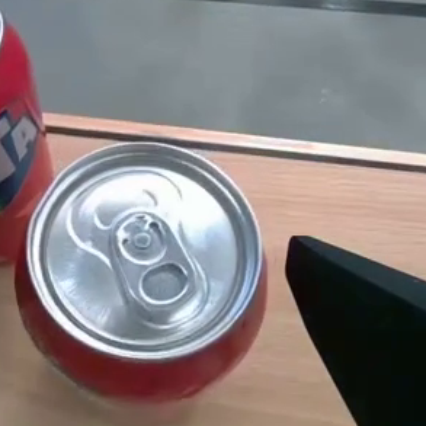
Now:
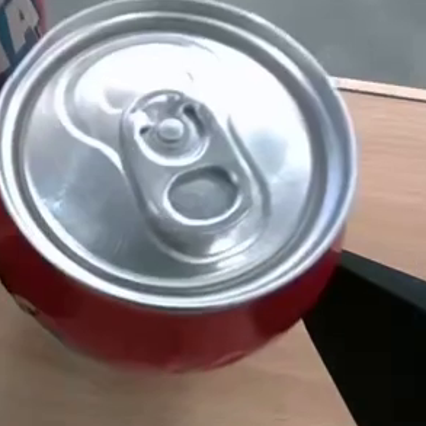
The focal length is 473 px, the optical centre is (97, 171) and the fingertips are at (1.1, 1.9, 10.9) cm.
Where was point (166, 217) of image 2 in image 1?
[140, 300]
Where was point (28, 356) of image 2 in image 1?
[45, 404]
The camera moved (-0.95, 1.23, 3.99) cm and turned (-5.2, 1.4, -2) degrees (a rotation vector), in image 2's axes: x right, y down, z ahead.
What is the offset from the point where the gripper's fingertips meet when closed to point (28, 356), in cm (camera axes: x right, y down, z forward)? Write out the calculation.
In image 1: (45, 404)
Lens distortion: small
With the camera's turn undone = (45, 404) rotated by (5.2, -1.4, 2) degrees = (28, 351)
Shift in y = 351 - 356 = -5 px, too small to triangulate
Estimated depth ≈ 17.2 cm
Right of the camera = (x - centre x) × depth / focal length = (28 - 97) × 17.2 / 473 = -2.5 cm
Down from the camera = (y - centre y) × depth / focal length = (356 - 171) × 17.2 / 473 = 6.7 cm
Offset = (right, down, depth) - fingertips = (-2.5, 6.7, 17.2) - (1.1, 1.9, 10.9) = (-3.6, 4.8, 6.3) cm
Is that point where the fingertips would close? no
